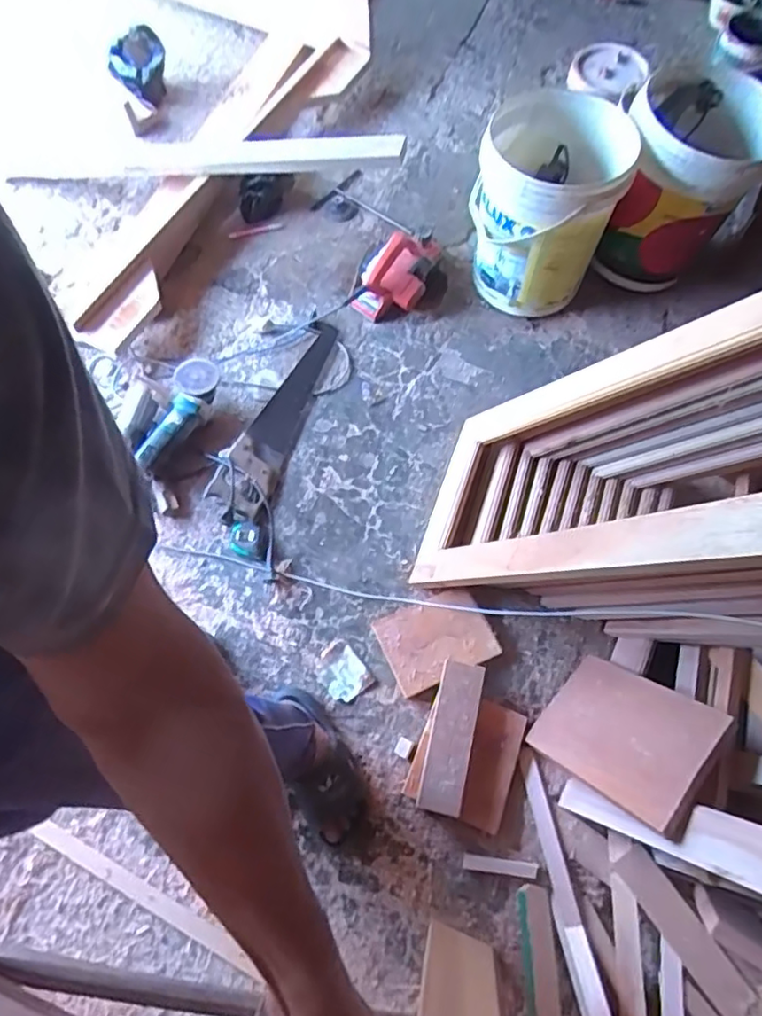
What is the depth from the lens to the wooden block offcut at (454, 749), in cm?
108.2
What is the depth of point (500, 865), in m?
1.041
